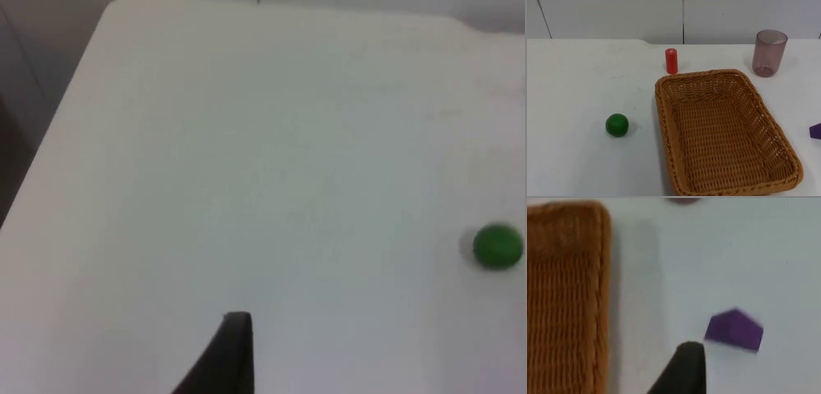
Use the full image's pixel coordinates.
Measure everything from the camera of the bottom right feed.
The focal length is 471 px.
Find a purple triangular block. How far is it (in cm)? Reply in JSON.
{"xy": [735, 329], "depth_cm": 46.7}
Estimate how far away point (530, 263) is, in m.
0.566
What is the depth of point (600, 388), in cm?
41.9
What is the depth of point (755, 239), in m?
0.583
